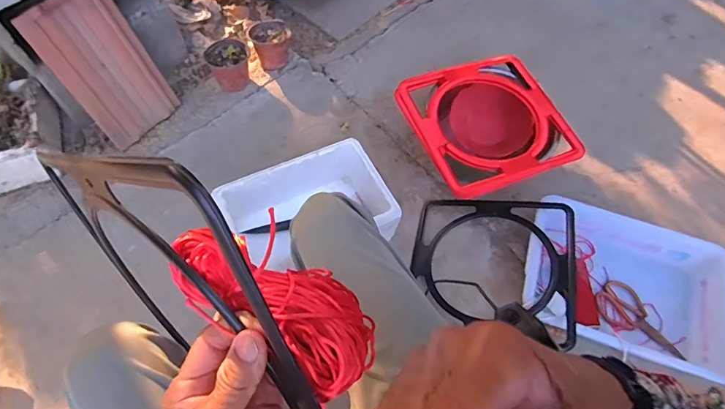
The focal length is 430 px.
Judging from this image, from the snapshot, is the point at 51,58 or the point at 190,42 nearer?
the point at 51,58

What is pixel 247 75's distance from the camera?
1.20 m

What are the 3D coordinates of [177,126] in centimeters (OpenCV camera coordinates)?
(-49.9, -20.7, 112.8)

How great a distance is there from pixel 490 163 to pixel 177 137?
2.581ft

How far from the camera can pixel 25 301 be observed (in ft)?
2.87

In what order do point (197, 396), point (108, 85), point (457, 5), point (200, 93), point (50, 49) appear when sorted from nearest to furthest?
point (197, 396)
point (50, 49)
point (108, 85)
point (200, 93)
point (457, 5)

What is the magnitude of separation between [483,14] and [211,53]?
0.87 metres

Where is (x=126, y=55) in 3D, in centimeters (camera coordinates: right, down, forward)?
(-57.9, -36.4, 103.2)

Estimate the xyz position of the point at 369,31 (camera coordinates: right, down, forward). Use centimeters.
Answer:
(1.9, -54.4, 137.0)

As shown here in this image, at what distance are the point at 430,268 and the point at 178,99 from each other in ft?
2.63

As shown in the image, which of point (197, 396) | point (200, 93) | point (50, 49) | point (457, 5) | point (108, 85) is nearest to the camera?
point (197, 396)

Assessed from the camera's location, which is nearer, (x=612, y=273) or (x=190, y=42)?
(x=612, y=273)

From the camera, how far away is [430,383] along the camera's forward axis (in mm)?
167

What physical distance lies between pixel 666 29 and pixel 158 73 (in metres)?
1.55

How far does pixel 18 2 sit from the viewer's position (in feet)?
2.70

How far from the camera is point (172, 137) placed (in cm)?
110.5

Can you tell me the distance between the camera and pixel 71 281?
90.3 centimetres

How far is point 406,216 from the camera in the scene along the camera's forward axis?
1.06m

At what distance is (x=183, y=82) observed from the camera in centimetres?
123.1

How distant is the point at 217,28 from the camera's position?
136.1cm

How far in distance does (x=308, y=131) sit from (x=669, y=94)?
105.6 centimetres

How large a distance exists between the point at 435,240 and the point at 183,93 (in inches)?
32.37

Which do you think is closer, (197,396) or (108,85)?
(197,396)
